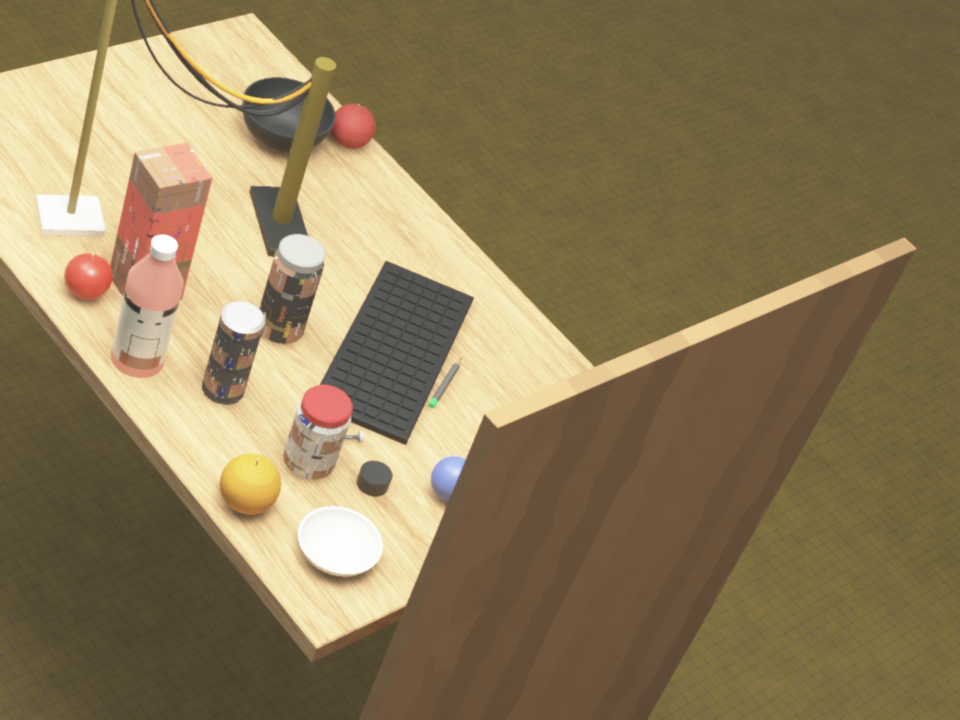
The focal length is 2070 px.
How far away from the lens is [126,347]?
2.50 meters

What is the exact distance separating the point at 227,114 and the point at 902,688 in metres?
1.67

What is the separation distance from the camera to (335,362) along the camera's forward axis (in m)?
2.62

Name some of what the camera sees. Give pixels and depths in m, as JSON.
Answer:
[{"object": "can", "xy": [233, 353], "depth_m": 2.468}, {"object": "pencil", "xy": [444, 384], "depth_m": 2.657}]

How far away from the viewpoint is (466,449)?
2.60 m

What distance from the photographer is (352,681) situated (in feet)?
11.16

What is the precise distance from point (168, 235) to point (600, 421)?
2.341ft

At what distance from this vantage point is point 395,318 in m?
2.71

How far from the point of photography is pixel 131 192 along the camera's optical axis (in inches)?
99.65

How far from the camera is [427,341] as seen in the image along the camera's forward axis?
269.3 centimetres

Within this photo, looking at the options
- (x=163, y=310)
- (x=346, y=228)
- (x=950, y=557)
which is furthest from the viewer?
(x=950, y=557)

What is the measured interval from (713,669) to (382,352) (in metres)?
1.25

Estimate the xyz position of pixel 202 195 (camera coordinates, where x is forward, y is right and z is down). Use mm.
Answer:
(2519, -338, -200)

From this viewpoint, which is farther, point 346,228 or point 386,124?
point 386,124

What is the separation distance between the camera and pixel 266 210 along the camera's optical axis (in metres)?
2.79

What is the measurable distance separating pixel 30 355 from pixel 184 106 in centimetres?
95.0

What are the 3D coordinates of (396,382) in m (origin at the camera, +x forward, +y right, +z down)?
(2.627, -0.106, 0.029)
